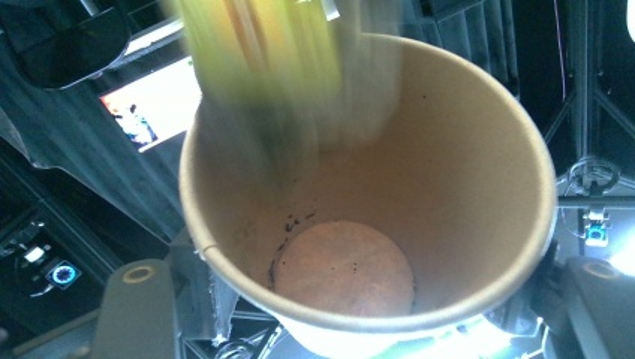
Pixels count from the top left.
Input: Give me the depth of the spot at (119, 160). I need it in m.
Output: 1.070 m.
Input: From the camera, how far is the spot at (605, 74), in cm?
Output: 62.7 cm.
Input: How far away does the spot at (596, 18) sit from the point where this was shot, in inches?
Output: 23.5 in.
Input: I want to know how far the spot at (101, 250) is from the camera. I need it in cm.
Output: 75.7 cm.
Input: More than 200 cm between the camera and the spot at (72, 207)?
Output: No.
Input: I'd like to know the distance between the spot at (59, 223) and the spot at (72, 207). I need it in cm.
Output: 4.3 cm.
